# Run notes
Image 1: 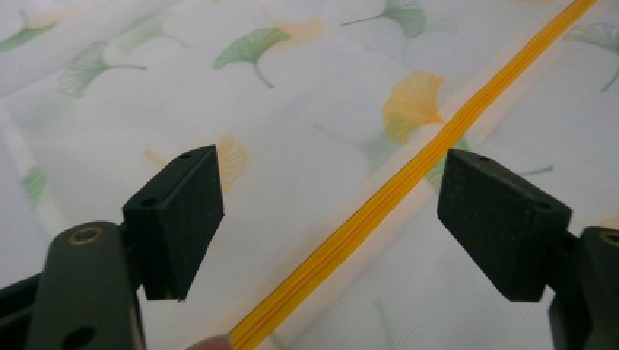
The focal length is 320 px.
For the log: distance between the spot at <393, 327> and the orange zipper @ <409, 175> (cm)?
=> 7.3
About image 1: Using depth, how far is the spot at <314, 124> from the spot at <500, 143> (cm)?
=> 10.0
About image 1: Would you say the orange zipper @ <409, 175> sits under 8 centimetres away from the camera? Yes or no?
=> No
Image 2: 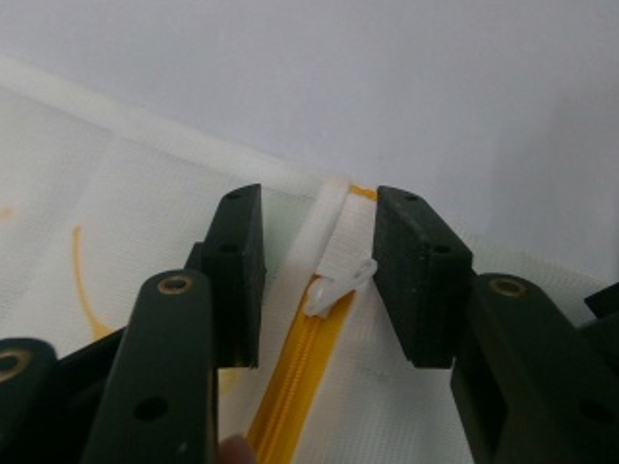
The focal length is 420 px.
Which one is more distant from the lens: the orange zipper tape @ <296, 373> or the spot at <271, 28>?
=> spot at <271, 28>
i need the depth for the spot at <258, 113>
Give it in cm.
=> 13.1
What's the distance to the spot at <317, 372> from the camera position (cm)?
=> 10.5
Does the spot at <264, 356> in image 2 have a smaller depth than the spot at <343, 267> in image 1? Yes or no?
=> Yes
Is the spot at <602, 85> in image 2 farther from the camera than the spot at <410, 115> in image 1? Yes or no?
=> No
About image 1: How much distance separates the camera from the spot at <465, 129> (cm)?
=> 17.3
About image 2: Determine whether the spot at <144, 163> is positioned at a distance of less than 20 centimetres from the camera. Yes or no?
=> Yes
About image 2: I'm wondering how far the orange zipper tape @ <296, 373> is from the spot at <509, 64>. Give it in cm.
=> 12.5
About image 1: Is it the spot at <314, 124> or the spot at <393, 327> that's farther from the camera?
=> spot at <314, 124>
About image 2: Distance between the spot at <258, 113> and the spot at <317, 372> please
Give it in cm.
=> 7.9
